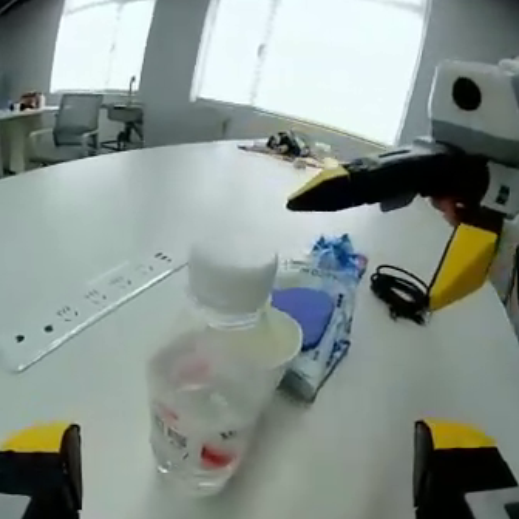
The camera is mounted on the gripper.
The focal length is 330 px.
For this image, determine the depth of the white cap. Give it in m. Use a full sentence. Measured from the camera, the white cap is 0.107 metres away.
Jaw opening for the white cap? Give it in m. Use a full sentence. For the white cap, the width is 0.030 metres.
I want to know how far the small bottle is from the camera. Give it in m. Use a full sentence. The camera sees the small bottle at a depth of 0.122 metres.
